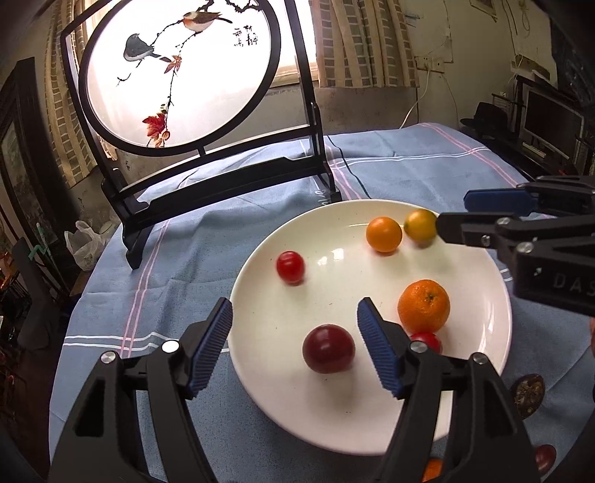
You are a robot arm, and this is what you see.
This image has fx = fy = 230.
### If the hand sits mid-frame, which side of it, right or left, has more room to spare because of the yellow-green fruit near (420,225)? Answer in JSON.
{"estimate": "left"}

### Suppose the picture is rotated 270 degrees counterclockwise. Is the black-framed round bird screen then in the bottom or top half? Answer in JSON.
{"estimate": "top"}

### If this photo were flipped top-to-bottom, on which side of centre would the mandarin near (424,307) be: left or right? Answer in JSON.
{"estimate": "right"}

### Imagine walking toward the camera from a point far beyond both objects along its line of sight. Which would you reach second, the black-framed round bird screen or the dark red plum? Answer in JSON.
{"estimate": "the dark red plum"}

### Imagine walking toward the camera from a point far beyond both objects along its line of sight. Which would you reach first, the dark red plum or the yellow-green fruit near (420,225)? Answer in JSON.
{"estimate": "the yellow-green fruit"}

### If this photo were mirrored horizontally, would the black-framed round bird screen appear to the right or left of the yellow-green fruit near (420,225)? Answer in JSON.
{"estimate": "right"}

